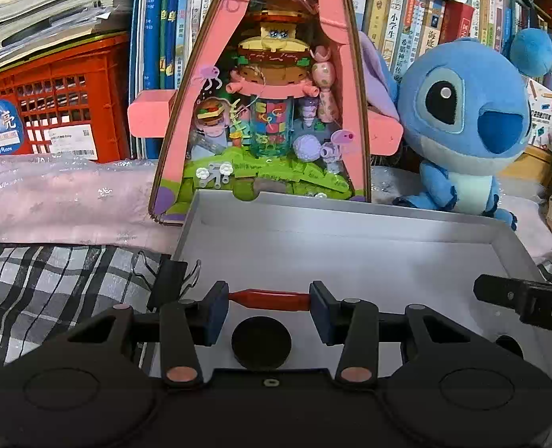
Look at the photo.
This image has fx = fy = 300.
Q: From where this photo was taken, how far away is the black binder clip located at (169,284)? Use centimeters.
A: Roughly 14.8 cm.
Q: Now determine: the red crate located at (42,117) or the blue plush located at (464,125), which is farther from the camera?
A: The red crate.
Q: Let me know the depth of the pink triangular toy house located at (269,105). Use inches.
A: Roughly 7.7 in.
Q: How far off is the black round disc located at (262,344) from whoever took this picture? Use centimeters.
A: Roughly 15.8 cm.
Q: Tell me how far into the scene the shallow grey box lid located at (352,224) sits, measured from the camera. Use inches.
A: Roughly 9.0 in.
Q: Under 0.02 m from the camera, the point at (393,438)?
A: No.
